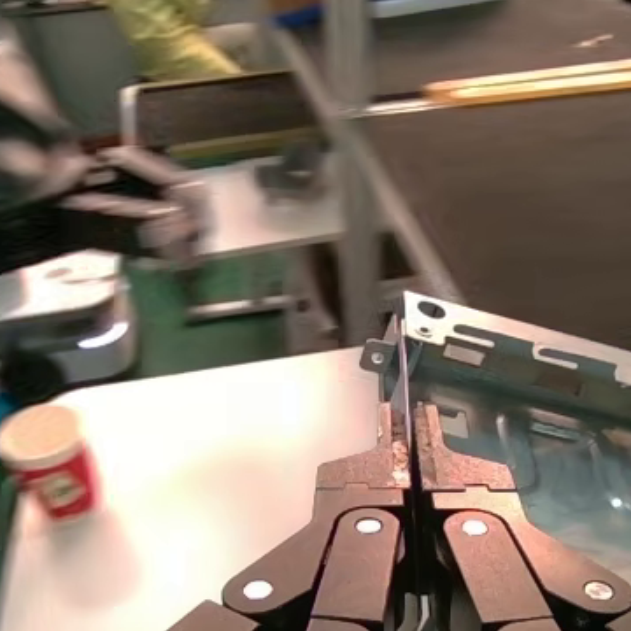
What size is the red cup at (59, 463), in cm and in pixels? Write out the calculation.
True span ≈ 11.1 cm
Opposite edges: (18, 412), (93, 504)
Span in pixels = √((93 - 18)² + (504 - 412)²) = 119 px
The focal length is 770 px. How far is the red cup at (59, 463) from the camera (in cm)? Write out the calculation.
Distance = focal length · true span / span in pixels = 770 · 11.1 / 119 = 71.8 cm
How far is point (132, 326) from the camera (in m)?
2.227
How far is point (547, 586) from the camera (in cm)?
10.3
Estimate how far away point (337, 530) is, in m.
0.115
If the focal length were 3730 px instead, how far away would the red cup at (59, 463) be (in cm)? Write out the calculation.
Distance = focal length · true span / span in pixels = 3730 · 11.1 / 119 = 347.9 cm
